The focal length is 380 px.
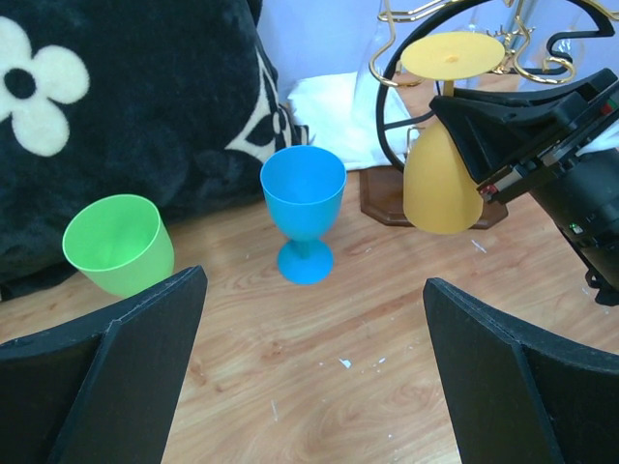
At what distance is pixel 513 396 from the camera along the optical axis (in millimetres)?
82

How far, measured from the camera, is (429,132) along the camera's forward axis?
1.103 ft

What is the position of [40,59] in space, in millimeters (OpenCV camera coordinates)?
(-243, -155, 329)

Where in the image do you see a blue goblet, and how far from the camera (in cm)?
[303, 193], 43.5 cm

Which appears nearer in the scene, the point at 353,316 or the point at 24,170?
the point at 24,170

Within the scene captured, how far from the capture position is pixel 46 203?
0.357m

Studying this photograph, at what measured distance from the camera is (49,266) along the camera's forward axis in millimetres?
465

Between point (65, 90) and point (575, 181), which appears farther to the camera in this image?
point (65, 90)

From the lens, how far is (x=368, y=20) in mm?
700

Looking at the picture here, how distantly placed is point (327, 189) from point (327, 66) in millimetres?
423

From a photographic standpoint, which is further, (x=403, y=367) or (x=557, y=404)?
(x=403, y=367)

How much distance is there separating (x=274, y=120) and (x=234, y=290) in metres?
0.220

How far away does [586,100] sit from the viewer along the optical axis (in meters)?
0.230

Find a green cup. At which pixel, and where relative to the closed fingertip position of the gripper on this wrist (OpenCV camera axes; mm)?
[116,244], offset (-204, -10, 238)

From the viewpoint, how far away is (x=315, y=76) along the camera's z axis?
716mm

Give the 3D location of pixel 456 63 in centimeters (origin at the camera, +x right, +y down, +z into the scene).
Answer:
(10.4, -12.8, 27.8)

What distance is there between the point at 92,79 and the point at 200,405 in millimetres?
342

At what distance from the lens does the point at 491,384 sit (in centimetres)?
9.2

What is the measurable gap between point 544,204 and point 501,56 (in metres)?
0.111
